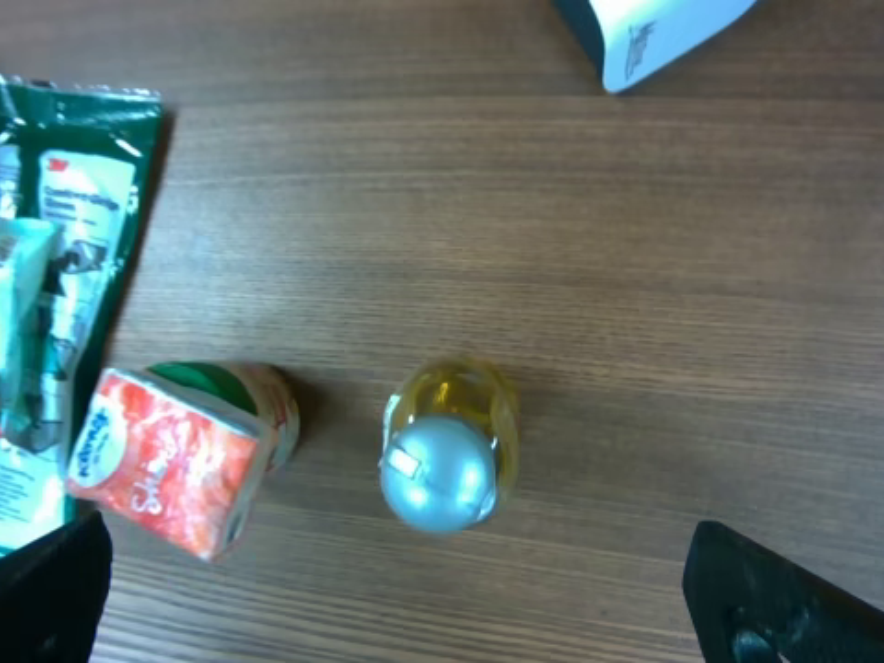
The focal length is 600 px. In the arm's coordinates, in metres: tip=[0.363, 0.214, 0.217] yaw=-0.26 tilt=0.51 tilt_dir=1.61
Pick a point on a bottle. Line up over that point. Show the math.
Bottle: at (450, 417)
Going straight down, the gripper lands at: (436, 477)
Offset right in the picture ≈ 0.002 m
Offset up in the picture ≈ 0.015 m
Picture right, in the arm's axes = (cos(yaw), sin(yaw)) = (cos(-0.26), sin(-0.26)) = (0.966, -0.257)
Picture up, in the arm's axes = (-sin(yaw), cos(yaw)) = (0.257, 0.966)
Move = offset right × picture right + offset up × picture up = 0.002 × (0.966, -0.257) + 0.015 × (0.257, 0.966) = (0.006, 0.014) m
New position = tip + move = (0.363, 0.214) + (0.006, 0.014) = (0.369, 0.228) m
Length of the move = √(0.006² + 0.014²) = 0.015 m
Lined up already (within 0.02 m)? 0.015 < 0.02, so yes
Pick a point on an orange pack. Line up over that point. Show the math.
Orange pack: at (172, 450)
Going straight down, the gripper lands at: (436, 477)
Offset right in the picture ≈ -0.109 m
Offset up in the picture ≈ -0.004 m
Picture right, in the arm's axes = (cos(yaw), sin(yaw)) = (cos(-0.26), sin(-0.26)) = (0.966, -0.257)
Picture up, in the arm's axes = (-sin(yaw), cos(yaw)) = (0.257, 0.966)
Move = offset right × picture right + offset up × picture up = -0.109 × (0.966, -0.257) + (-0.004) × (0.257, 0.966) = (-0.106, 0.024) m
New position = tip + move = (0.363, 0.214) + (-0.106, 0.024) = (0.257, 0.238) m
Length of the move = √((-0.106)² + 0.024²) = 0.109 m
Lined up already (within 0.02 m)? 0.109 ≥ 0.02, so no
